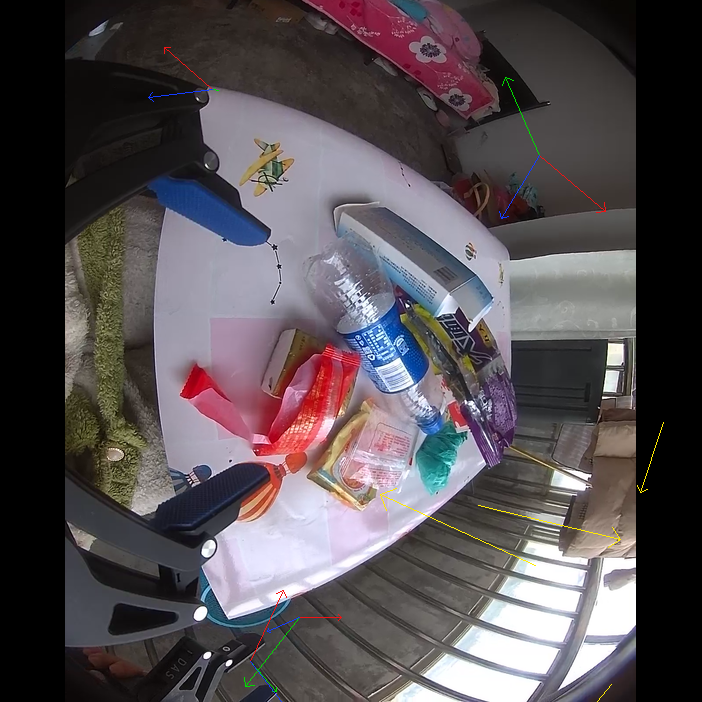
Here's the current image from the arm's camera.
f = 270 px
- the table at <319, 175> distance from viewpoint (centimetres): 24.0
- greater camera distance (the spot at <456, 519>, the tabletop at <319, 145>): spot at <456, 519>
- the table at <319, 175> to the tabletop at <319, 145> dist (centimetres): 4.6
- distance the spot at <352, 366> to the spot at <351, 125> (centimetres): 130.3
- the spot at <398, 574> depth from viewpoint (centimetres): 78.5
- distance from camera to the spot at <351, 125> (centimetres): 94.7
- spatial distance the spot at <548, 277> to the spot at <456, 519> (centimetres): 120.9
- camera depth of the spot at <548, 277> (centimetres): 70.0
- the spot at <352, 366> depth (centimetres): 22.3
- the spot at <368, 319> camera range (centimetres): 21.1
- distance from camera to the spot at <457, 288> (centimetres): 20.2
